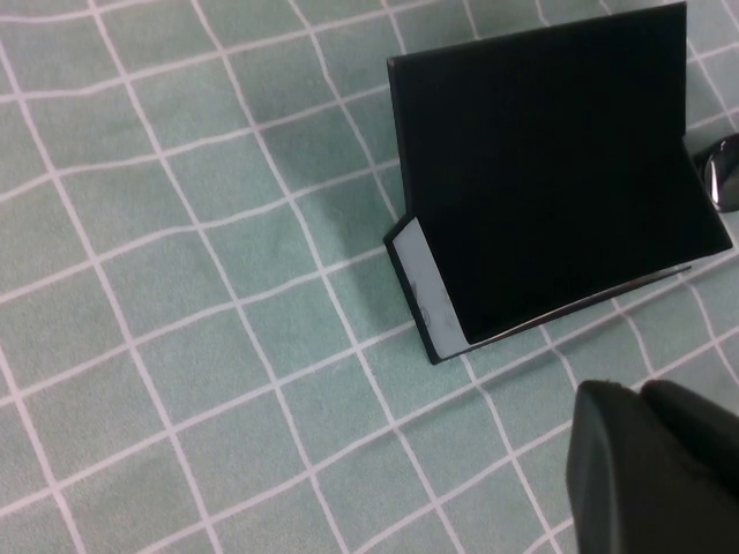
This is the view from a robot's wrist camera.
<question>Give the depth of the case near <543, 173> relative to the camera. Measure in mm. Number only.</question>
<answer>313</answer>
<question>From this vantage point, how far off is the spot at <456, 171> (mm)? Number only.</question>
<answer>294</answer>
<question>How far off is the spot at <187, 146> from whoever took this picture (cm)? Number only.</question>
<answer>32.8</answer>
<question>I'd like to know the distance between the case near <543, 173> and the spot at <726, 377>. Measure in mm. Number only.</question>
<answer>160</answer>
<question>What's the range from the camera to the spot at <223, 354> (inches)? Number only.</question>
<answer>12.0</answer>
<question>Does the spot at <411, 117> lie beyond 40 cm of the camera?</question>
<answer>No</answer>
